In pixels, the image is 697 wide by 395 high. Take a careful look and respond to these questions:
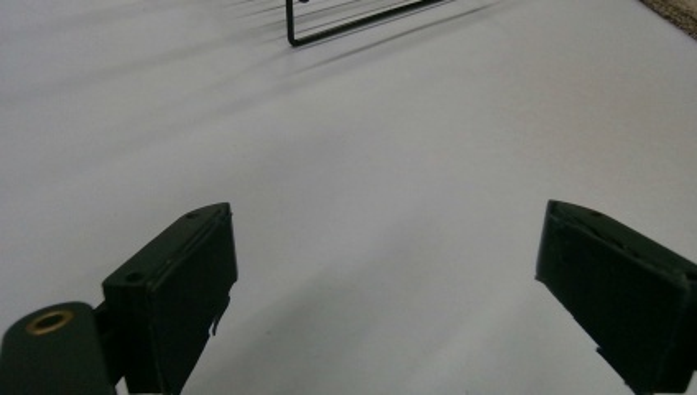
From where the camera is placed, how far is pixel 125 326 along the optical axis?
62 millimetres

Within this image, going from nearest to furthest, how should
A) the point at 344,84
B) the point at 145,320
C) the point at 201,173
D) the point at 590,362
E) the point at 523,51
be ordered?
the point at 145,320
the point at 590,362
the point at 201,173
the point at 344,84
the point at 523,51

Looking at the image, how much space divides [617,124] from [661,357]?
215 mm

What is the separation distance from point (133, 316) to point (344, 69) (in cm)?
20.0

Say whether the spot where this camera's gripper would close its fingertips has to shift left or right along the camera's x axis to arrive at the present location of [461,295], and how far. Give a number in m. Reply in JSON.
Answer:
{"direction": "right", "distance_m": 0.036}

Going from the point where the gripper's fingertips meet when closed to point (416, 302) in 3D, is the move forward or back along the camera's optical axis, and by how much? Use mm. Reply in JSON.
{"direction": "forward", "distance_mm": 28}

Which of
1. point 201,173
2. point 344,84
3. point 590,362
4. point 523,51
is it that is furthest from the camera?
point 523,51

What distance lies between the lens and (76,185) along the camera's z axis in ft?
0.52

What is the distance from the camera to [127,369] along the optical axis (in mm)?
64

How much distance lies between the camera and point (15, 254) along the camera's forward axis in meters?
0.14

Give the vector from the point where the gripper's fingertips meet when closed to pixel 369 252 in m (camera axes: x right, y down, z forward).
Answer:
(-0.001, 0.016, 0.039)

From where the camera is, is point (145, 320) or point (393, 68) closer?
point (145, 320)

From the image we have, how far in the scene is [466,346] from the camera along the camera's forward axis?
133 mm

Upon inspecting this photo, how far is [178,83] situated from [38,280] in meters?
0.12

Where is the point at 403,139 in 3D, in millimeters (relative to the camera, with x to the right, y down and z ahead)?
(30, -32, 196)

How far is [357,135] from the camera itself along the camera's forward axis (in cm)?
19.4

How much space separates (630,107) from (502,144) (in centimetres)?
11.2

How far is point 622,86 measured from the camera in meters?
0.25

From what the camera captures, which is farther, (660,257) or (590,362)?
(590,362)

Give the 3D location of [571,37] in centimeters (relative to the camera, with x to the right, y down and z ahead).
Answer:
(18.2, -13.2, 29.0)

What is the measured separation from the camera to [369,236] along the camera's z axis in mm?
157

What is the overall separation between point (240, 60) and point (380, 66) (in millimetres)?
90

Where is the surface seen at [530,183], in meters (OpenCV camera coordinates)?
(0.095, -0.008, 0.186)

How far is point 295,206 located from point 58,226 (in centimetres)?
9.6

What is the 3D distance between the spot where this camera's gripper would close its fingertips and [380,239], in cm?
4.5

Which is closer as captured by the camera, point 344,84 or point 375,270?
point 375,270

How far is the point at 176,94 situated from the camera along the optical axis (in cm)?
19.9
